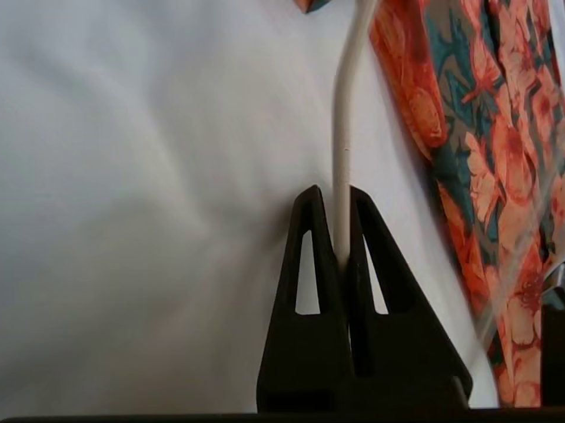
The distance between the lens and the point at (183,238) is 0.090 m.
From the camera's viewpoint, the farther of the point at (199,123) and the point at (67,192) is the point at (199,123).
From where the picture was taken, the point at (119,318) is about 0.078 m away.
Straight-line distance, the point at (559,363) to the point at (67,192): 0.505 m.
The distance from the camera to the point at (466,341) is 0.213 m.
